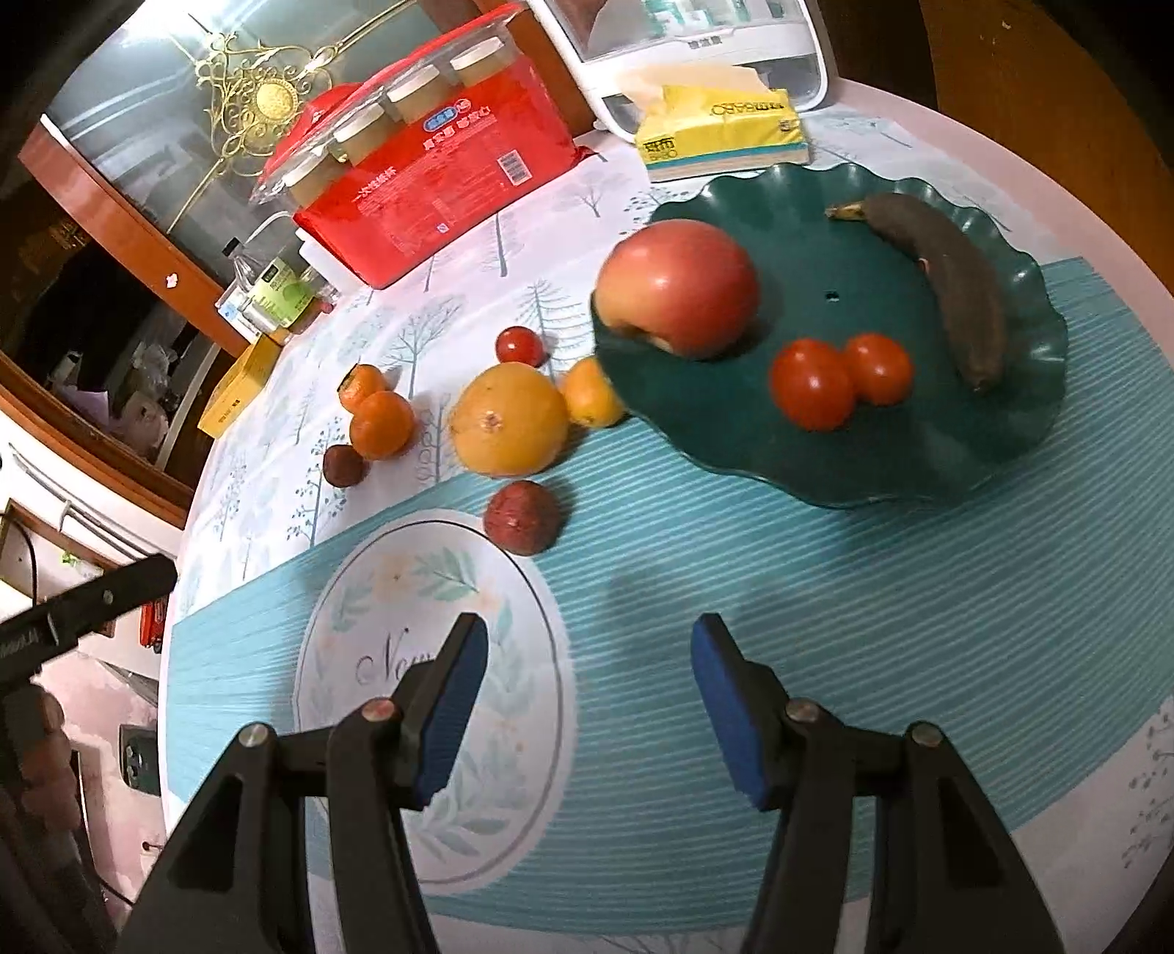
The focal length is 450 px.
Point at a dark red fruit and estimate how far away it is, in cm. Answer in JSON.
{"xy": [522, 516], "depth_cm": 17.8}
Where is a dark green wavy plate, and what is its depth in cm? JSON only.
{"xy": [881, 492], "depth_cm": 12.0}
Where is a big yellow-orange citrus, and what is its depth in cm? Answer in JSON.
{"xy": [508, 420], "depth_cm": 18.0}
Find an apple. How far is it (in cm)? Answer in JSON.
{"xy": [679, 287], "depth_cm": 14.8}
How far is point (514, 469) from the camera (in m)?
0.195
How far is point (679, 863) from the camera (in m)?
0.117
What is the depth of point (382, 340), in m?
0.371
